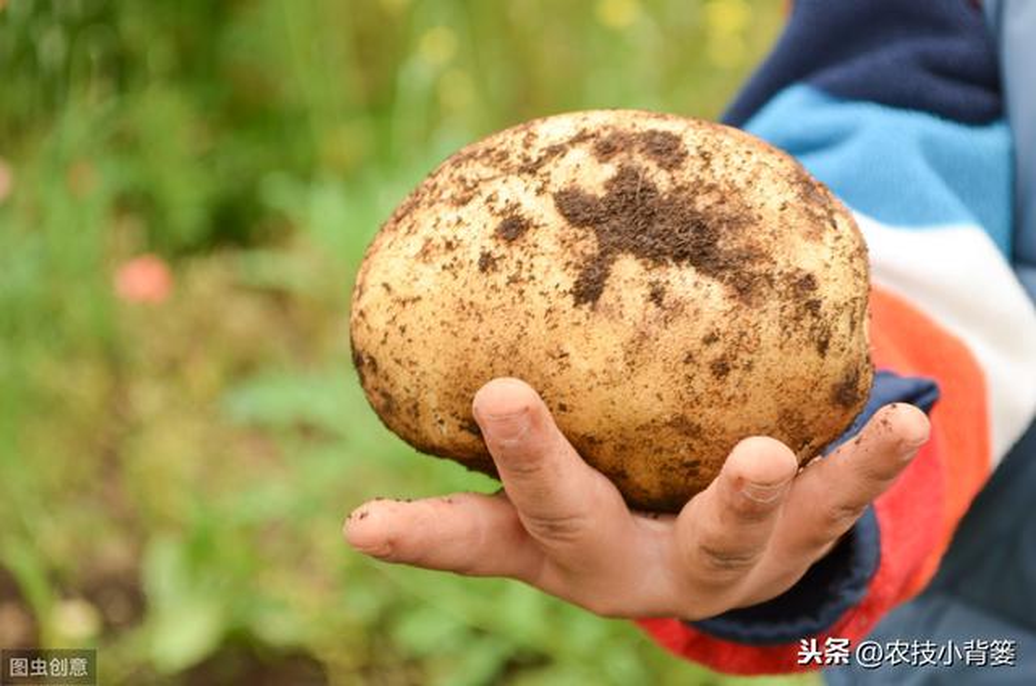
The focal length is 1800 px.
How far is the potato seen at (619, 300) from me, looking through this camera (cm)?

approximately 43.3 centimetres

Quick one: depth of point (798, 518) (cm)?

approximately 43.5 centimetres

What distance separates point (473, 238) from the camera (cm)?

approximately 44.6 centimetres

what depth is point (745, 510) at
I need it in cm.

approximately 41.4 centimetres

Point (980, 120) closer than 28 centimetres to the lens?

no

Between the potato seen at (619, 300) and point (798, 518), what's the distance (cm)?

approximately 6.8 centimetres

